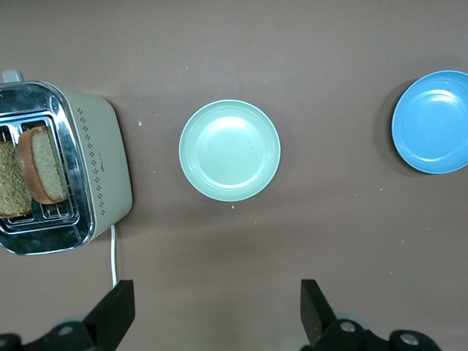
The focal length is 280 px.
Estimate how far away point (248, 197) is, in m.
0.57
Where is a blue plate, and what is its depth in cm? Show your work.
Position in the image: (431, 123)
Edges: (429, 74), (429, 173)
Apparent size = 173 − 74 = 99 px
Physical size ≈ 19.4 cm
Distance from the camera = focal length × physical size ÷ apparent size = 280 × 19.4 ÷ 99 = 54.9 cm
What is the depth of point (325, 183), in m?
0.59
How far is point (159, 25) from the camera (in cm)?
54.0
